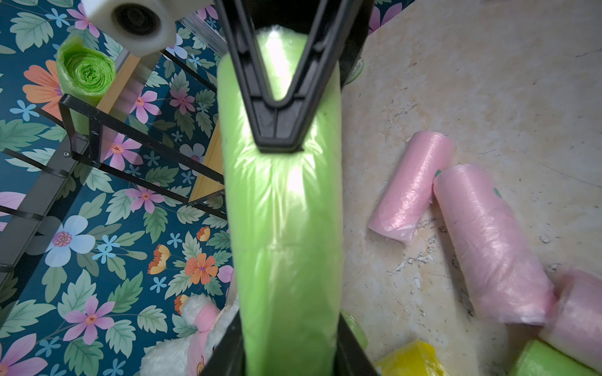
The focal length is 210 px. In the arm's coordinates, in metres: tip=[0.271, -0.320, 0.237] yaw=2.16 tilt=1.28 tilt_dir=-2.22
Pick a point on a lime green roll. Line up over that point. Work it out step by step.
Lime green roll: at (538, 364)
Where the gripper would land: (450, 339)
Gap right in the image ≈ 0.058 m
Gap up in the image ≈ -0.018 m
Image right, in the arm's axes = (cos(yaw), sin(yaw)) = (cos(2.16), sin(2.16)) = (-0.556, 0.831)
Image up, in the arm's axes = (-sin(yaw), cos(yaw)) = (-0.831, -0.556)
Move = gap right * image right + gap up * image up = 0.058 * (-0.556, 0.831) + (-0.018) * (-0.831, -0.556) = (-0.017, 0.058) m
New position = tip + move = (0.271, -0.320) + (-0.017, 0.058) = (0.254, -0.262) m
Distance to move = sqrt((-0.017)^2 + 0.058^2) = 0.060 m
Already lined up (within 0.02 m)? 0.060 >= 0.02, so no
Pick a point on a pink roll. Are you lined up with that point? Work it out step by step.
Pink roll: at (509, 285)
Where the gripper would land: (450, 339)
Gap right in the image ≈ 0.067 m
Gap up in the image ≈ 0.028 m
Image right, in the arm's axes = (cos(yaw), sin(yaw)) = (cos(2.16), sin(2.16)) = (-0.556, 0.831)
Image up, in the arm's axes = (-sin(yaw), cos(yaw)) = (-0.831, -0.556)
Move = gap right * image right + gap up * image up = 0.067 * (-0.556, 0.831) + 0.028 * (-0.831, -0.556) = (-0.061, 0.040) m
New position = tip + move = (0.271, -0.320) + (-0.061, 0.040) = (0.210, -0.280) m
Distance to move = sqrt((-0.061)^2 + 0.040^2) = 0.073 m
Lined up (within 0.02 m)? 0.073 >= 0.02, so no
